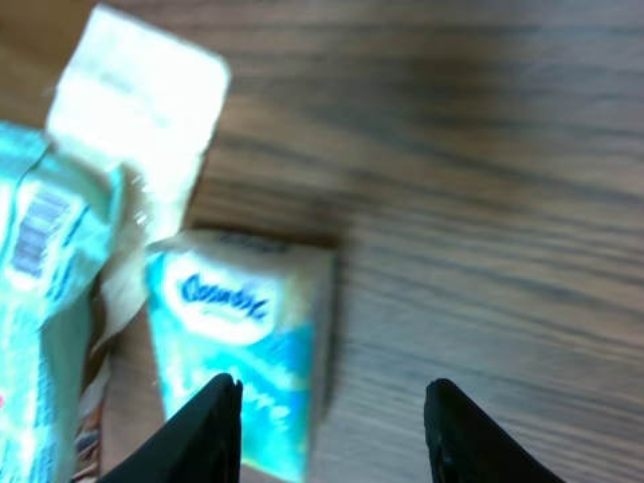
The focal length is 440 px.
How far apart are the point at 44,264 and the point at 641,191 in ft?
0.533

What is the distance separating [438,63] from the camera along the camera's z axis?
0.367 feet

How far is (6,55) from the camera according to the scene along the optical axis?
0.424 ft

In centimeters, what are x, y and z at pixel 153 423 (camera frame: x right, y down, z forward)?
(-7.3, 7.9, 19.3)

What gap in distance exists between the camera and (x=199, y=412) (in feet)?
0.246

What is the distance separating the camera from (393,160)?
124 millimetres

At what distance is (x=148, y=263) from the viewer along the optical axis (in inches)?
5.18

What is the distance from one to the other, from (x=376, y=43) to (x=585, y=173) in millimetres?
65

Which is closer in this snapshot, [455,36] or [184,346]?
[455,36]

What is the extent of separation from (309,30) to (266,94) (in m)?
0.022

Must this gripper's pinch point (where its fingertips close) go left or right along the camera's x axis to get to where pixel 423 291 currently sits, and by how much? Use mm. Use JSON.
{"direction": "right", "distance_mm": 27}

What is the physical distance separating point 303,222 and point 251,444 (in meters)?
0.075

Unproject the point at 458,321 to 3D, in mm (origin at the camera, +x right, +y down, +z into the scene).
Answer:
(43, 25, 135)

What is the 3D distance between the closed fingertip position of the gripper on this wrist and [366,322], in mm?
51

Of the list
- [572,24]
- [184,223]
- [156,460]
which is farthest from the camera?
[184,223]

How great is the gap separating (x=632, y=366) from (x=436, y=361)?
0.057 m

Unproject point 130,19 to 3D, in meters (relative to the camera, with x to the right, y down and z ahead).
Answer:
(-0.057, -0.066, 0.131)

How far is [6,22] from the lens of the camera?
0.131 meters

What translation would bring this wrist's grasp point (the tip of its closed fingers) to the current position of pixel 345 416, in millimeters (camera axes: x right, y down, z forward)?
(4, 30, 65)

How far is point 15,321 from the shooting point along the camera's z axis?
0.425 ft

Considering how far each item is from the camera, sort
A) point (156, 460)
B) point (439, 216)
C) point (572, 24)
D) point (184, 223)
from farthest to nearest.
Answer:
point (184, 223) → point (439, 216) → point (572, 24) → point (156, 460)

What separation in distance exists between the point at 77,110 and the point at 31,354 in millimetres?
73

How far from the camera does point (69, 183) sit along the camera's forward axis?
0.128m

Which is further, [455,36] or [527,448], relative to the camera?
[527,448]

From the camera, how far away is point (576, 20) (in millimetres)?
100

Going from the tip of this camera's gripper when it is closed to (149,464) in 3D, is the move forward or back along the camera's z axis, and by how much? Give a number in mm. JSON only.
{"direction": "back", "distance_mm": 34}
